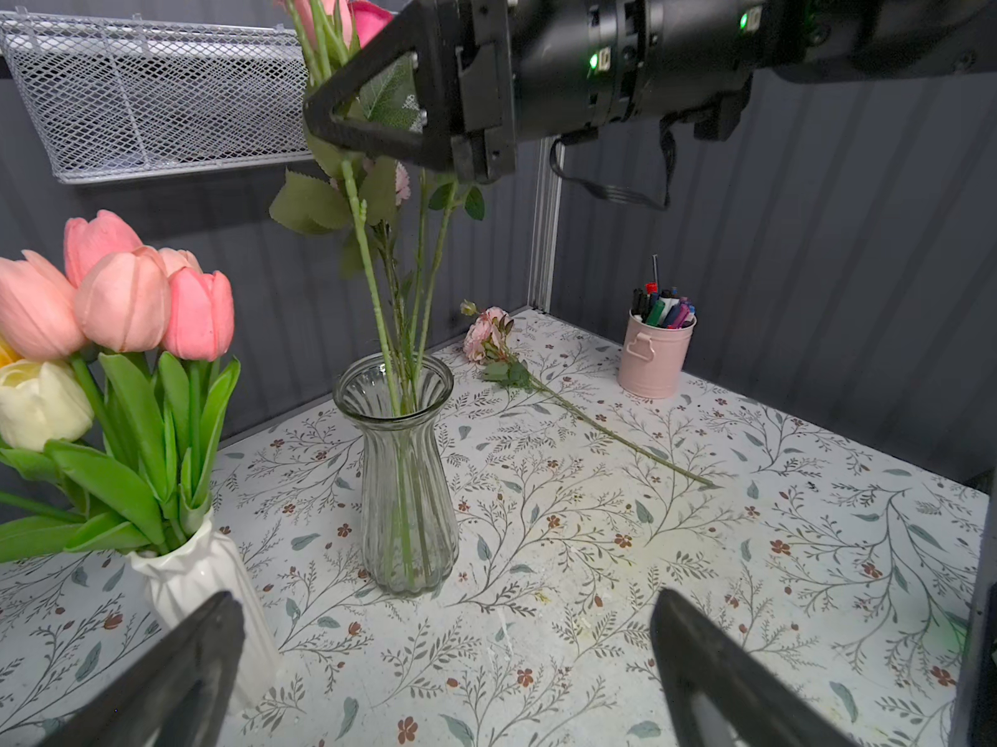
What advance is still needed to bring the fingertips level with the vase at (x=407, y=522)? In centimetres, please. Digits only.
20.9
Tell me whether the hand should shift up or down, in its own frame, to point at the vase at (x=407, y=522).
down
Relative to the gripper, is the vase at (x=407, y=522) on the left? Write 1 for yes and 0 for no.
1
